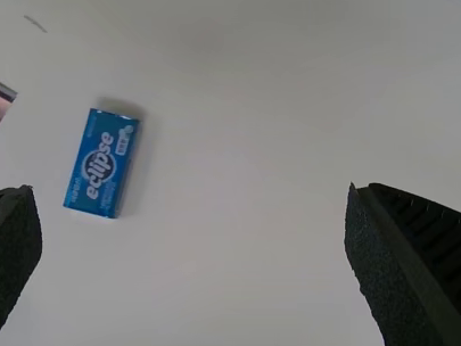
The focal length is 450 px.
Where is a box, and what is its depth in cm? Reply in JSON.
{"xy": [101, 163], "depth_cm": 33.2}
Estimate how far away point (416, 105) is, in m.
0.372
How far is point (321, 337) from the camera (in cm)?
34.6
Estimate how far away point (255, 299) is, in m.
0.347
